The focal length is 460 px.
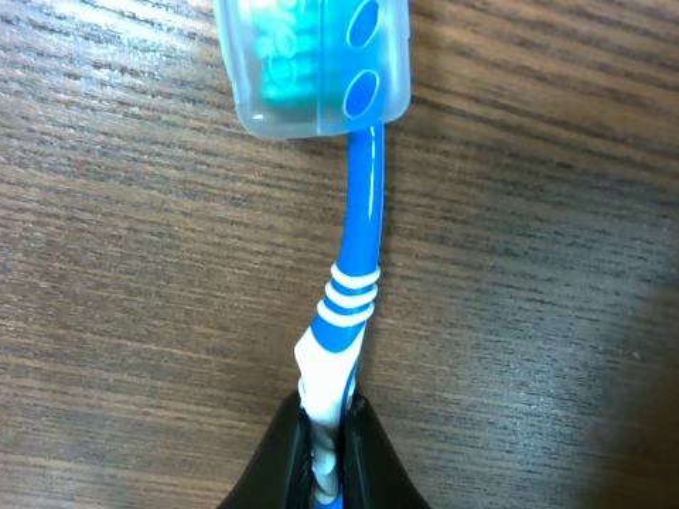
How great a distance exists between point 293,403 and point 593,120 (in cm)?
7.1

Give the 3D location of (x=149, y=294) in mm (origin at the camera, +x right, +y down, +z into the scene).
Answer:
(-36, 8, 85)

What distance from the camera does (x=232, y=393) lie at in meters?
0.094

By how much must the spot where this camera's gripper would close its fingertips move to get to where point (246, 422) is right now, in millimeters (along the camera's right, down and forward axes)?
(-17, 2, 2)

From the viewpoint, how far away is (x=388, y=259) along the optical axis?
0.083 metres

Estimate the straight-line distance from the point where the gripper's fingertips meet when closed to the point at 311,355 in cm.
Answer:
2.0

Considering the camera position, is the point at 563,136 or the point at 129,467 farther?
the point at 129,467

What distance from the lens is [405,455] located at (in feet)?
0.332

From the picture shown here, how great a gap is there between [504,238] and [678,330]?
0.041 meters

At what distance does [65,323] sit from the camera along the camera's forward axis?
0.087m

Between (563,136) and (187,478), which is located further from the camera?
(187,478)

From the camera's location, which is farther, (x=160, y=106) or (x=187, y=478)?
(x=187, y=478)

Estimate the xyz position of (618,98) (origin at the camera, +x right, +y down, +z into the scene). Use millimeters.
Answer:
(44, -25, 73)

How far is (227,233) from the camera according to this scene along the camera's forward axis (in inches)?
3.18

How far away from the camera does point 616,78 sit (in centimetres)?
7.2

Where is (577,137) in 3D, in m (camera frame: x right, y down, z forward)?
(0.039, -0.019, 0.075)

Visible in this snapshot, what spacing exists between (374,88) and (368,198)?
1.8 cm

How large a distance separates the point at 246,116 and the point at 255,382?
0.175ft

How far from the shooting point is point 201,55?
0.229 ft

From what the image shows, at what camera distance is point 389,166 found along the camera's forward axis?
77mm

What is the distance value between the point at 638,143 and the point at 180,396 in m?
0.097

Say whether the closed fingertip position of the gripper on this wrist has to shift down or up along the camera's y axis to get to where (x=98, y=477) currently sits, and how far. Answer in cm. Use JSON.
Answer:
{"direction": "down", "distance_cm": 1.7}

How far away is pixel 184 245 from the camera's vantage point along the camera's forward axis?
82mm

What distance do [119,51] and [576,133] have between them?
73 millimetres

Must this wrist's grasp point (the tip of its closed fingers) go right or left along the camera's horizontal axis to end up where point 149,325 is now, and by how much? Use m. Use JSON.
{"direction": "left", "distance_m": 0.034}
